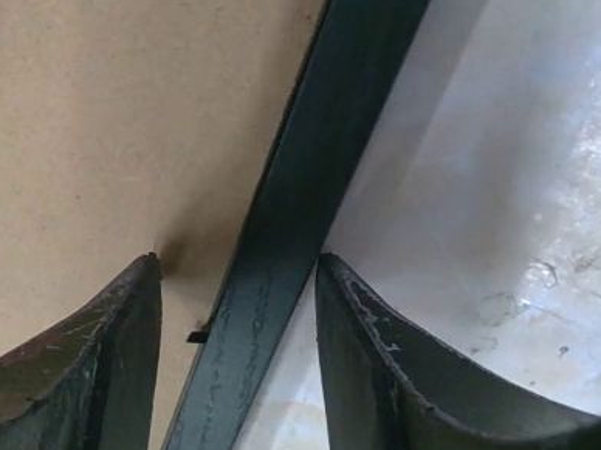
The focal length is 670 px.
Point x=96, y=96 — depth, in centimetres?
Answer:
13.7 cm.
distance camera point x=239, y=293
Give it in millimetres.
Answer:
148 mm.
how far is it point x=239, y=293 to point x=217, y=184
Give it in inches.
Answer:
1.0 in.
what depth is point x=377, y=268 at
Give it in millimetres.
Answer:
150 mm.
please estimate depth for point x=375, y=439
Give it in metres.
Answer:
0.080 m.
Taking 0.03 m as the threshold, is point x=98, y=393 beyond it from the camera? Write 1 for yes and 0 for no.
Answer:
1
